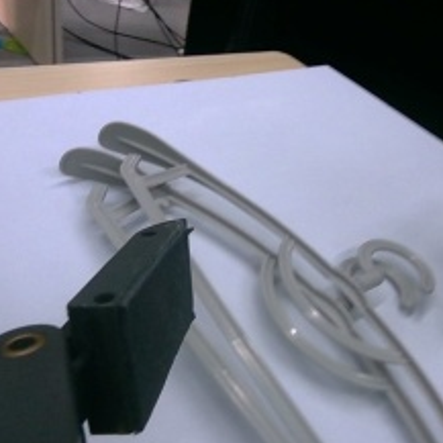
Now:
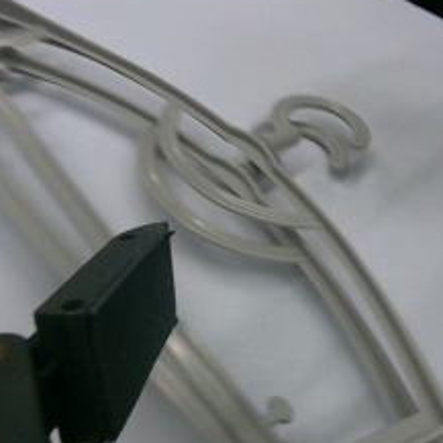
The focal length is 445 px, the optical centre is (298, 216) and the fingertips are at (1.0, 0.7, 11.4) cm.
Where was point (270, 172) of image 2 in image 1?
[360, 305]
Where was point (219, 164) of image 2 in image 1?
[322, 297]
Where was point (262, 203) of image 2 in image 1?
[355, 335]
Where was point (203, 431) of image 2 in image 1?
out of view
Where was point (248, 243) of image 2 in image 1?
[344, 368]
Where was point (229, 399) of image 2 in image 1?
out of view
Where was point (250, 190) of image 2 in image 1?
[346, 323]
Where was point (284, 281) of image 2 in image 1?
[373, 404]
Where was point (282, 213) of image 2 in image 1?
[376, 348]
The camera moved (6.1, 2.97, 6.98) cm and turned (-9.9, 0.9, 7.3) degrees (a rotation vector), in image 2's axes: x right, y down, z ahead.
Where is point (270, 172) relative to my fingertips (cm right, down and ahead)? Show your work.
In image 1: (360, 305)
Lens distortion: small
With the camera's turn undone = (360, 305) rotated by (9.9, -0.9, -7.3) degrees = (358, 219)
Disparity in x = 358 - 270 = 88 px
Pixels from centre = 358 - 298 = 60 px
Depth = (focal length × move right - pixels from centre × move ahead) / disparity = (445 × 6.1 - 60 × 6.98) / 88 = (2714.5 - 418.8) / 88 = 2295.7 / 88 = 26.1 cm
Right of the camera = (x - centre x) × depth / focal length = (270 - 298) × 26.1 / 445 = -1.6 cm
Down from the camera = (y - centre y) × depth / focal length = (172 - 216) × 26.1 / 445 = -2.6 cm
From the fingertips = (right, down, depth) - fingertips = (-1.6, -2.6, 26.1) - (1.0, 0.7, 11.4) = (-2.6, -3.3, 14.7) cm
If I closed now, would that point be between the fingertips? no
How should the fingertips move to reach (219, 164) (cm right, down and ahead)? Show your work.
In image 1: (322, 297)
Lens distortion: small
With the camera's turn undone = (322, 297) rotated by (9.9, -0.9, -7.3) degrees = (320, 216)
Disparity in x = 320 - 219 = 101 px
Pixels from centre = 320 - 298 = 22 px
Depth = (focal length × move right - pixels from centre × move ahead) / disparity = (445 × 6.1 - 22 × 6.98) / 101 = (2714.5 - 153.56) / 101 = 2560.94 / 101 = 25.4 cm
Right of the camera = (x - centre x) × depth / focal length = (219 - 298) × 25.4 / 445 = -4.5 cm
Down from the camera = (y - centre y) × depth / focal length = (164 - 216) × 25.4 / 445 = -3.0 cm
From the fingertips = (right, down, depth) - fingertips = (-4.5, -3.0, 25.4) - (1.0, 0.7, 11.4) = (-5.5, -3.7, 14.0) cm
If I closed now, would that point be between the fingertips? no
